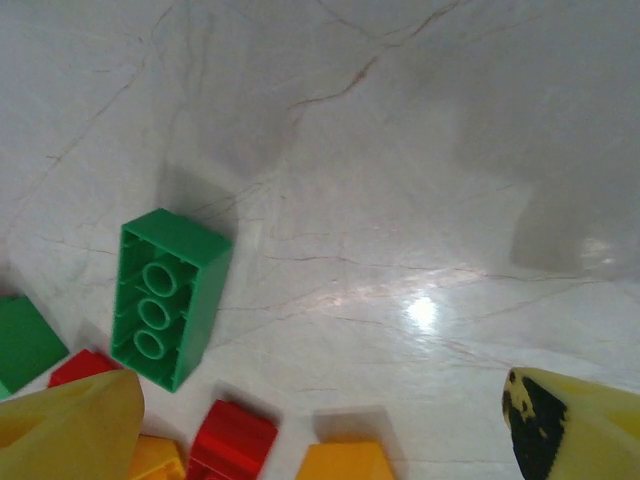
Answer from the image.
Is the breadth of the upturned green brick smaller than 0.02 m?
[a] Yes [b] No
[b] No
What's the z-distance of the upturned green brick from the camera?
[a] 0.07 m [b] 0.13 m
[b] 0.13 m
